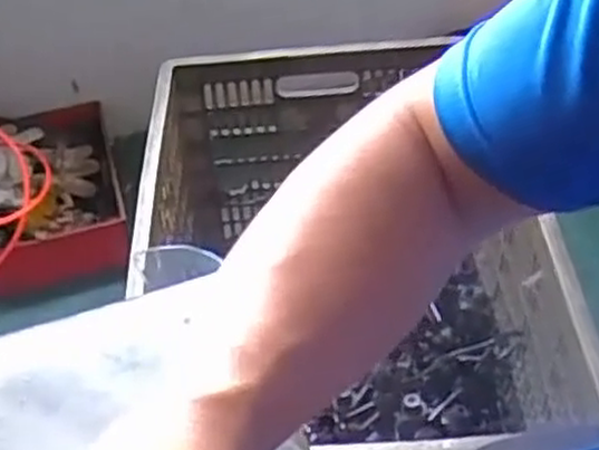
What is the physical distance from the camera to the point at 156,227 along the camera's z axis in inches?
44.81

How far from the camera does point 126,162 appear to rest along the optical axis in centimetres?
170.8

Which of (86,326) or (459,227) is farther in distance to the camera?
(86,326)

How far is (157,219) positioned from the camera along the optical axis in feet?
3.740

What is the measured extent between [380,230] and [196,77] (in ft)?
3.161

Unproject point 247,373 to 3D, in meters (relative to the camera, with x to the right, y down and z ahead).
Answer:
(-0.019, 0.052, 0.304)

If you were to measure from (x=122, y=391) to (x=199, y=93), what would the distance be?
885 mm

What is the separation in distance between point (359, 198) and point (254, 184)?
110.6 cm

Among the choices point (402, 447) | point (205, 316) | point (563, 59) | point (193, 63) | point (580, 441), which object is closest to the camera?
point (563, 59)

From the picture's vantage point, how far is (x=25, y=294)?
1473 millimetres

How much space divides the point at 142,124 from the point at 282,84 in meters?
0.672

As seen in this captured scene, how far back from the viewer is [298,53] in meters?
1.255

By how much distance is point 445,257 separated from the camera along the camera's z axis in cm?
37.8

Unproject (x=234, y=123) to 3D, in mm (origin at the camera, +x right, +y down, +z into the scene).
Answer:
(-107, -168, 1361)

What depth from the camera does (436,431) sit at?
3.586ft

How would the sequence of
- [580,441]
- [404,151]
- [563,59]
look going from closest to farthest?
1. [563,59]
2. [404,151]
3. [580,441]

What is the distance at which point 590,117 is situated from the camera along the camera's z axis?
324mm

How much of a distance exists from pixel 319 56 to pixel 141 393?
897mm

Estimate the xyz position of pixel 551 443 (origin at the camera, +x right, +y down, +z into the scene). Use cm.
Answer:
(12.7, 11.0, 44.9)

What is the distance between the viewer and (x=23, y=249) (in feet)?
4.640

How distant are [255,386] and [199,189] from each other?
3.778 feet

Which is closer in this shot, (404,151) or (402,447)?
(404,151)

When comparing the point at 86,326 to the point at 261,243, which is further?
the point at 86,326
